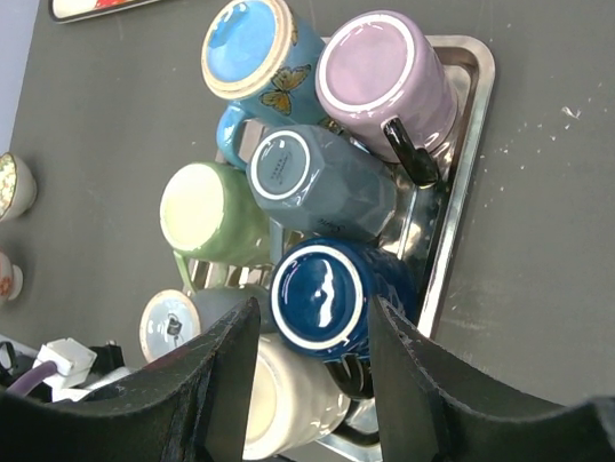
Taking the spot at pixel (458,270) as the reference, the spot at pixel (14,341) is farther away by 30.2 cm.
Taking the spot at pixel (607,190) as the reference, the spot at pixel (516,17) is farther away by 5.0 cm.
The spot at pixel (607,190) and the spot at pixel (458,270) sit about 11.4 cm from each other.
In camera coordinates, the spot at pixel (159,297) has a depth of 36.0 cm.
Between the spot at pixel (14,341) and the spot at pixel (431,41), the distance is 66.3 cm.
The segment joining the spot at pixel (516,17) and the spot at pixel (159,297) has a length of 35.7 cm.
